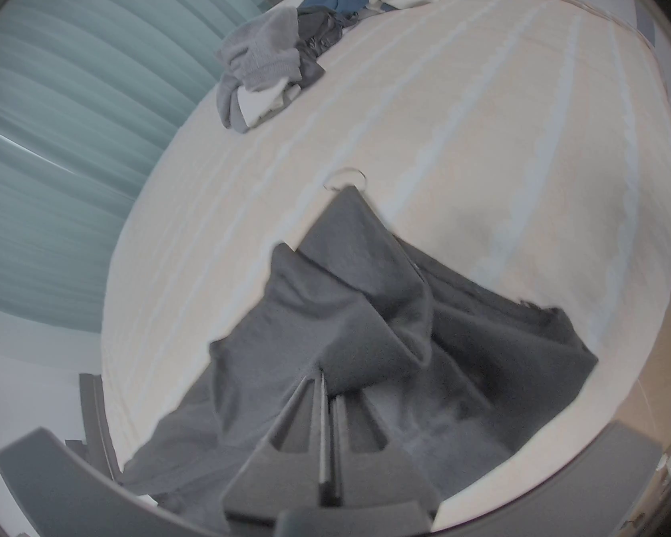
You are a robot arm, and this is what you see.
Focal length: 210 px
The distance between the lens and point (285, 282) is 163 millimetres.
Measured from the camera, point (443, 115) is 142 millimetres away.
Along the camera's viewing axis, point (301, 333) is 155 millimetres out.
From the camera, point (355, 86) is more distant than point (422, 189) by 64 millimetres.
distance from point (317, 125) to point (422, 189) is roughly 155 millimetres
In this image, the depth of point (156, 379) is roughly 257 millimetres.
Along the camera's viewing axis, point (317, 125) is 210 millimetres out.
